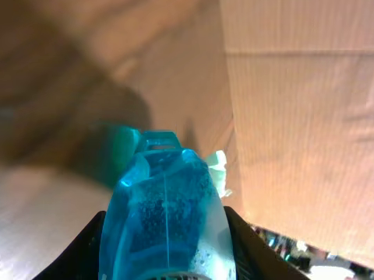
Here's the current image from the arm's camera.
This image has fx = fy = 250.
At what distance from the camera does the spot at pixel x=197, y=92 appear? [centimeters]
About 26.5 centimeters from the camera.
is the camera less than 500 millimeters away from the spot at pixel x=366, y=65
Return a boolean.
true
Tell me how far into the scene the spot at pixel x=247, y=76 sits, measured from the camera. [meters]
Somewhere near 0.335 meters.
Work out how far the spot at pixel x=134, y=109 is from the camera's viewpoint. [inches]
Somewhere near 7.0 inches.
